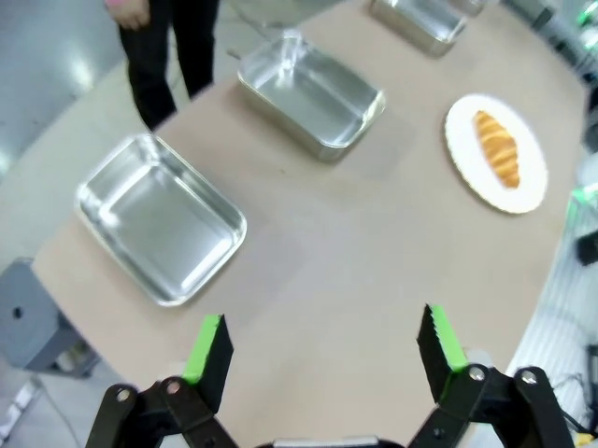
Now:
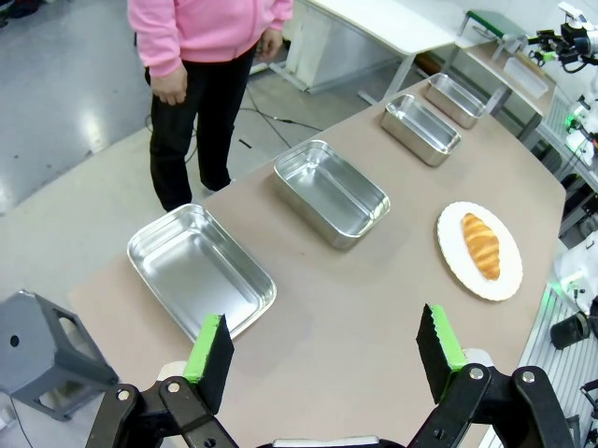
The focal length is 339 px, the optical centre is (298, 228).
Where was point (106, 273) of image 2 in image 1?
[67, 231]
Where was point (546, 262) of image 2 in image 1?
[570, 168]
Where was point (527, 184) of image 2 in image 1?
[544, 79]
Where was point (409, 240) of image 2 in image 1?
[413, 144]
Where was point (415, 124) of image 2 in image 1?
[410, 11]
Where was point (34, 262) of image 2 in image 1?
[34, 220]
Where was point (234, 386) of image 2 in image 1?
hidden
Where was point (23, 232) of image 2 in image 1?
[20, 193]
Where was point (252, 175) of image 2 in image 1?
[218, 87]
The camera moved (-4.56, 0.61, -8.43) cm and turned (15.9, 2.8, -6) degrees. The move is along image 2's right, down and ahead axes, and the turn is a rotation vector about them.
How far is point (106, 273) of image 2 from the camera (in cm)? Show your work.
Match in image 1: (67, 231)
Lens distortion: too large to triangulate
Depth by eye ~ 41.8 cm
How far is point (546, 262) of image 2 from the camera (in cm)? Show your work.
Match in image 1: (570, 168)
Lens distortion: too large to triangulate
Depth by eye ~ 66.6 cm
